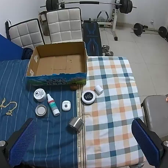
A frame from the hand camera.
Before I do anything, I need to know how wide the steel cup at <76, 124> is. Use centimetres. Answer in JSON.
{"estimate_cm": 6.3}
Depth of the black-topped round tin at <88, 97> from the viewer in centimetres? Answer in JSON.
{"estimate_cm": 57.9}
If I drew a straight line from the checked cloth at <112, 108> to the desk at <108, 138>, how long would it be in centimetres? Answer in JSON.
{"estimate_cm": 15.5}
